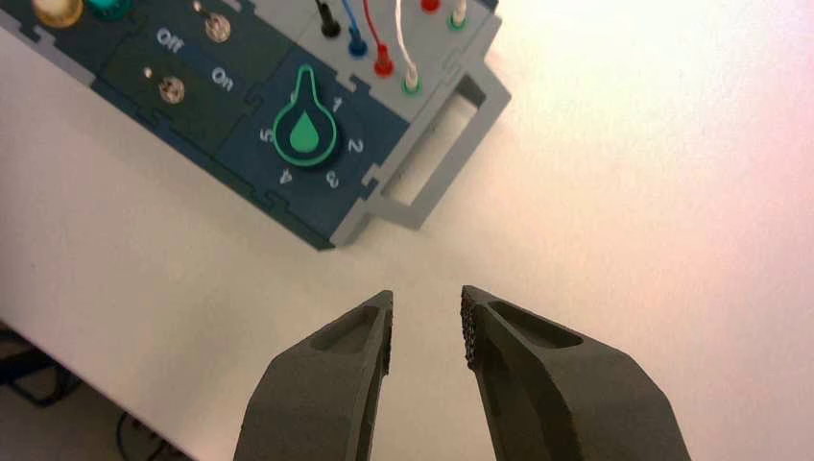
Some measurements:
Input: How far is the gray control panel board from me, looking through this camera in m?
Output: Approx. 0.263 meters.
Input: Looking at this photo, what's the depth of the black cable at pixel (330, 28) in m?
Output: Approx. 0.279 meters.
